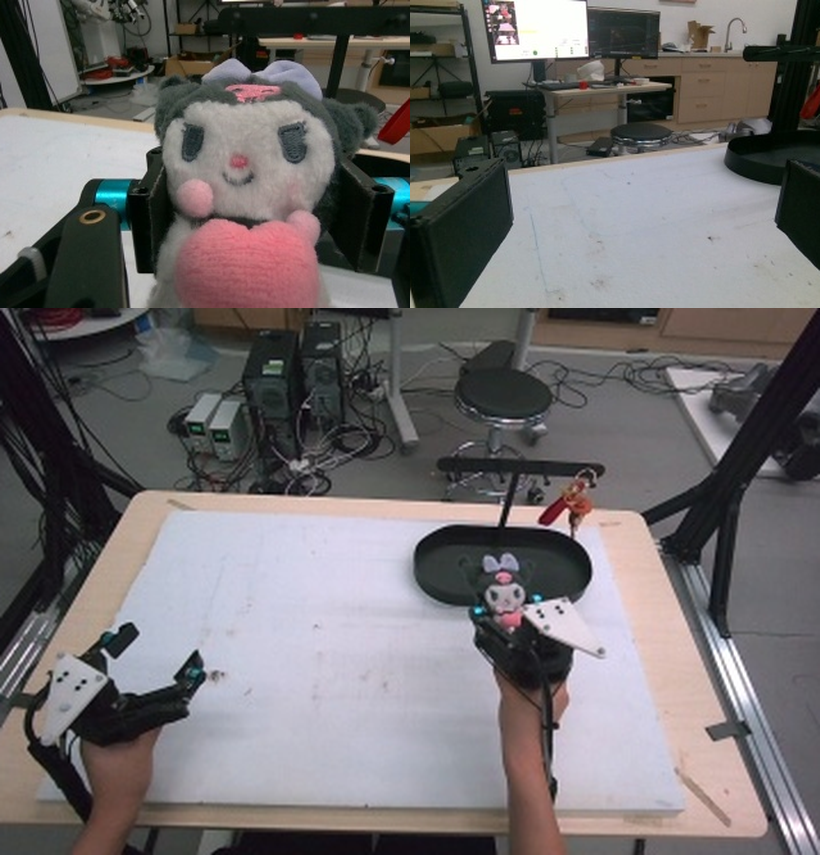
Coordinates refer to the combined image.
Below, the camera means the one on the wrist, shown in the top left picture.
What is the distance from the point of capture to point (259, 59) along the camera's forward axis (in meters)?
2.508

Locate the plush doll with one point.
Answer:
[244,193]

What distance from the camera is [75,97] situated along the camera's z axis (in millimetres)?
2360

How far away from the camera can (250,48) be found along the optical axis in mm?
2491

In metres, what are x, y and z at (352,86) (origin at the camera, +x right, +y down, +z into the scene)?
(0.966, -0.439, 1.768)

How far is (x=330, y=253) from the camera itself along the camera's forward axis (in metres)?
0.228

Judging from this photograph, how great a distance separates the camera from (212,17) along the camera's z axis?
9.629 feet

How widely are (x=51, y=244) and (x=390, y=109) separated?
2.561 metres

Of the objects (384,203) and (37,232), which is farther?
(37,232)

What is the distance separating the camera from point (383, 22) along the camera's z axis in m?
0.234

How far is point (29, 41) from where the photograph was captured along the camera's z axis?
1195 millimetres

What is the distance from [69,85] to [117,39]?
85.5 centimetres

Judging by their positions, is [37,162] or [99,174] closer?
[99,174]

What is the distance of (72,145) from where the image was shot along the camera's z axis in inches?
17.61

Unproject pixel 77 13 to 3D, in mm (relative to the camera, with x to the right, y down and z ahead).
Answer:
(-1126, -1243, 2498)

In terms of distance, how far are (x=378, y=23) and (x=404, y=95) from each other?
242.5cm

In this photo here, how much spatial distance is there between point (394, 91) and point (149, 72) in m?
2.163

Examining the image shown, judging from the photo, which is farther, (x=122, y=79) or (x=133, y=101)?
(x=122, y=79)
